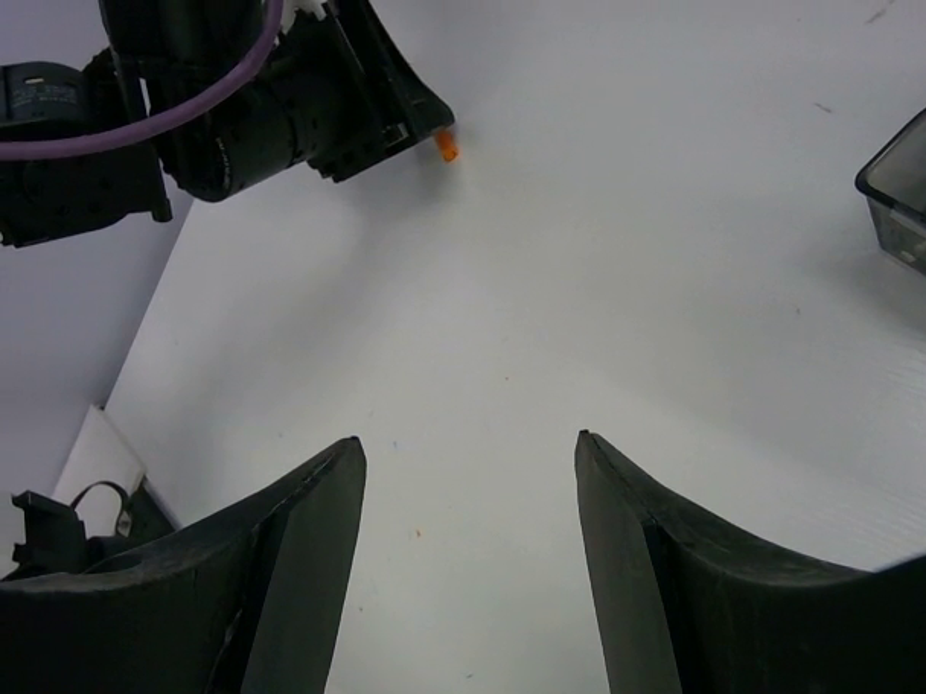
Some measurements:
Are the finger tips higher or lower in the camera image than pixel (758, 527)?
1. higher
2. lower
1.
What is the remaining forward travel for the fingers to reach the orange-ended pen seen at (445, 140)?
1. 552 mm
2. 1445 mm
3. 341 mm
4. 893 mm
3.
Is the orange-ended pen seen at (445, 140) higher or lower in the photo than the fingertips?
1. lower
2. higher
2.
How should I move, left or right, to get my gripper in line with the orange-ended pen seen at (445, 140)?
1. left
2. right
1.
